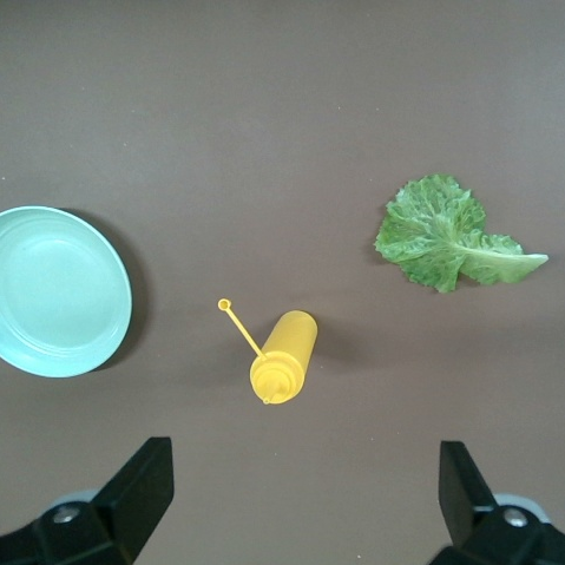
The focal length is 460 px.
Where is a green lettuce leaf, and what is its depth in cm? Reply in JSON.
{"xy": [433, 235], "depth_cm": 48.8}
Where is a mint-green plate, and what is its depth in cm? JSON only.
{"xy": [45, 286], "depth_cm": 53.1}
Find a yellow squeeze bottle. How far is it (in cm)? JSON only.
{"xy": [281, 365], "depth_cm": 38.6}
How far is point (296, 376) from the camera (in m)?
0.392
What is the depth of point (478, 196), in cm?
49.3
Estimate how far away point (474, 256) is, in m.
0.480
